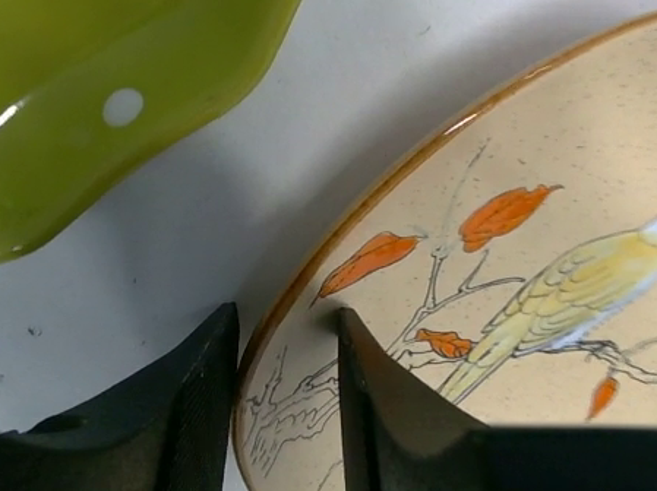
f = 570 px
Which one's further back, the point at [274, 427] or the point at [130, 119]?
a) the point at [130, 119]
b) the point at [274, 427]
b) the point at [274, 427]

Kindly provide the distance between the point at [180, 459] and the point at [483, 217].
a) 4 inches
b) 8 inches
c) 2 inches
a) 4 inches

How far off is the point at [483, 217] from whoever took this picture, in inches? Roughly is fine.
6 inches.

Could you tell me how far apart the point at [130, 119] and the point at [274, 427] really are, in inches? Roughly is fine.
4 inches.

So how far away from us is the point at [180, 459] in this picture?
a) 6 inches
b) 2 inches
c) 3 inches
c) 3 inches

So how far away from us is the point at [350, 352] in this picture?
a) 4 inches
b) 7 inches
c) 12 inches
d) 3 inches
a) 4 inches

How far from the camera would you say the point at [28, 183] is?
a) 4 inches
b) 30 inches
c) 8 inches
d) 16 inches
a) 4 inches

